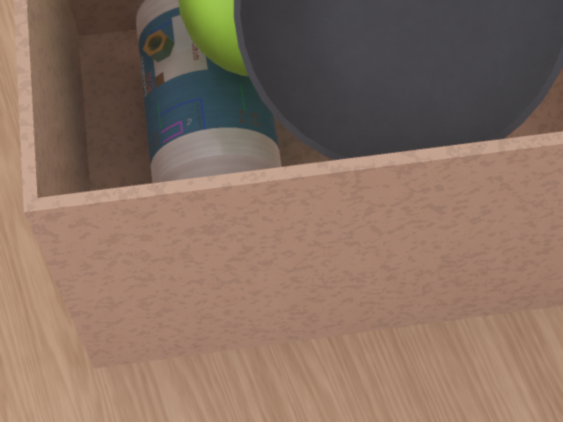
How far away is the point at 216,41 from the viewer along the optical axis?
1.790ft

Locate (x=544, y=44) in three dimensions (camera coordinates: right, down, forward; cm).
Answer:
(10.7, -6.8, 49.3)

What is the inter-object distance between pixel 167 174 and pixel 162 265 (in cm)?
8.9

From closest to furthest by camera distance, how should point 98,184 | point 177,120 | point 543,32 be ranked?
1. point 543,32
2. point 177,120
3. point 98,184

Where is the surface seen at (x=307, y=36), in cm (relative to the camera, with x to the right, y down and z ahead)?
(1.1, -7.7, 53.1)

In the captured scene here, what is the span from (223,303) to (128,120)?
153mm

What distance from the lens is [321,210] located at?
470mm

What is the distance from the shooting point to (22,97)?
18.11 inches

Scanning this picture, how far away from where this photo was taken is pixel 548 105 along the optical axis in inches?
25.63

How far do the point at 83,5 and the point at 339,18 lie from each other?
0.181 m

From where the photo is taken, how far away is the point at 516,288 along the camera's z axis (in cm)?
57.3

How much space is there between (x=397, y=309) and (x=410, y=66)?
122mm

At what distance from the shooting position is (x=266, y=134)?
1.922 feet

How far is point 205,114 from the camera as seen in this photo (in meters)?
0.576

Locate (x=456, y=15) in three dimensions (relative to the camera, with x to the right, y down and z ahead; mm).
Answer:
(75, -84, 516)

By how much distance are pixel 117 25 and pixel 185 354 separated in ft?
0.642

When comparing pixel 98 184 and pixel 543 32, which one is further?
pixel 98 184

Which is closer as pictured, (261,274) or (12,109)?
(261,274)

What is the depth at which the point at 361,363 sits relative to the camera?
0.590 meters

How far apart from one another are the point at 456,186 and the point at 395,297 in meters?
0.107

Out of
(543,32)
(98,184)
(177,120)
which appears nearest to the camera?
(543,32)

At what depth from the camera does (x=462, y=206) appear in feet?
1.588

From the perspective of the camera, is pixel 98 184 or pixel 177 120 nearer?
pixel 177 120
